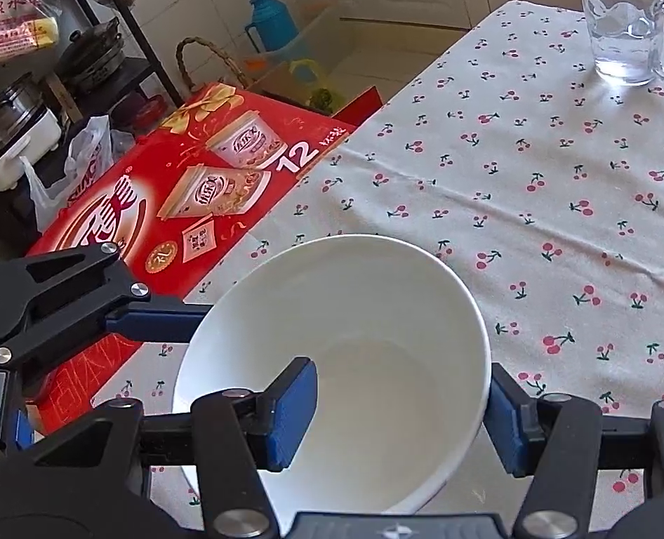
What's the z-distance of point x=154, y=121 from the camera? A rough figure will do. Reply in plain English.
Maybe 1.36 meters.
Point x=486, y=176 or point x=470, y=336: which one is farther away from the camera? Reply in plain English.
I'd go with point x=486, y=176.
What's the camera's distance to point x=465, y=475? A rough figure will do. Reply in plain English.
It's roughly 0.24 meters from the lens.
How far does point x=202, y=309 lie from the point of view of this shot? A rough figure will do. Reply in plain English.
Approximately 0.18 meters.
